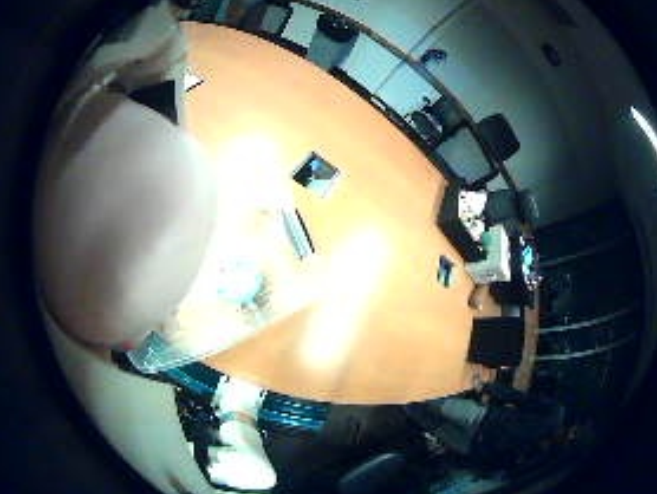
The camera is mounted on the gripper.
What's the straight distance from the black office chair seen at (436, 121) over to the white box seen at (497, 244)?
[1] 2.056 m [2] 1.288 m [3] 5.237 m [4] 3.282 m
[1]
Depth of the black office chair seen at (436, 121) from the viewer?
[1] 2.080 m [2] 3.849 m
[1]
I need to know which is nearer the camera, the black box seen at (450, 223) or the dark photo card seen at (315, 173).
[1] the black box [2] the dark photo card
[2]
